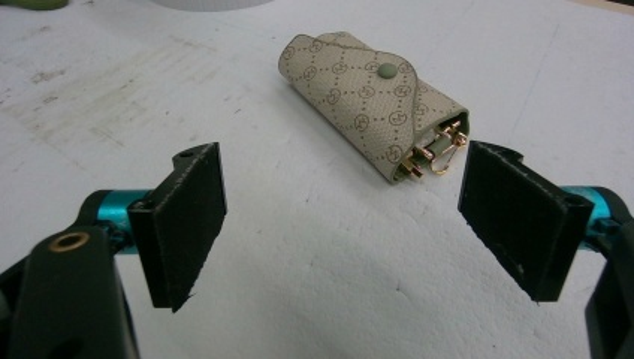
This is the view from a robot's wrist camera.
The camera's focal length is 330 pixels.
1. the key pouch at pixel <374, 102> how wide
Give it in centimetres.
Somewhere near 5.3 cm.
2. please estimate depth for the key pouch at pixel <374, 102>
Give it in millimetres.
Roughly 163 mm from the viewpoint.
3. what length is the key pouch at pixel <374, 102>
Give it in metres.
Roughly 0.118 m.
